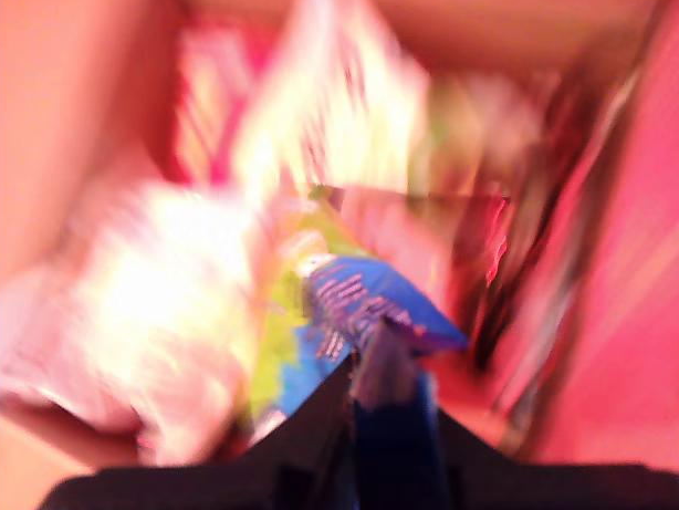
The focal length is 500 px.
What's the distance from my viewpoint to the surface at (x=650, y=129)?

Roughly 7.7 in from the viewpoint.

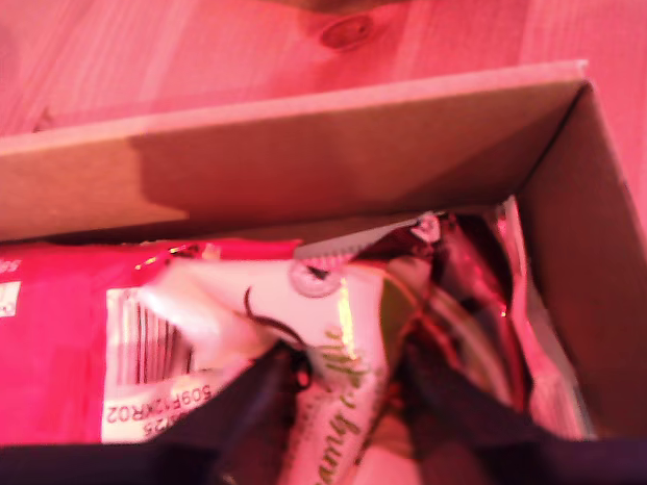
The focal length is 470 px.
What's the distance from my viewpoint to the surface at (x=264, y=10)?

Roughly 7.8 in from the viewpoint.

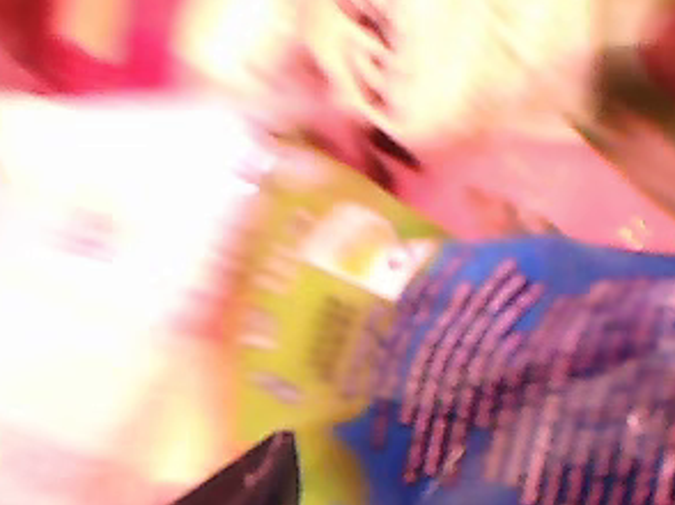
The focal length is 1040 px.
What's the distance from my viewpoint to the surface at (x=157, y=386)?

Roughly 6.0 in from the viewpoint.

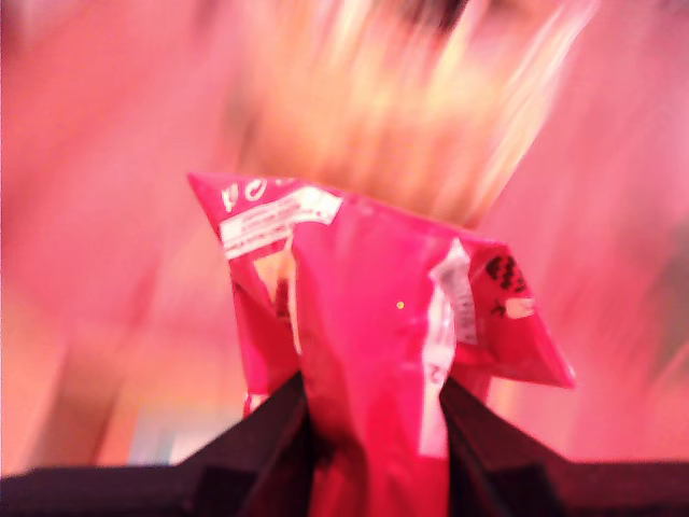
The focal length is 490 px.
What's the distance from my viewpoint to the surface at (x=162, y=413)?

Roughly 10.5 in from the viewpoint.

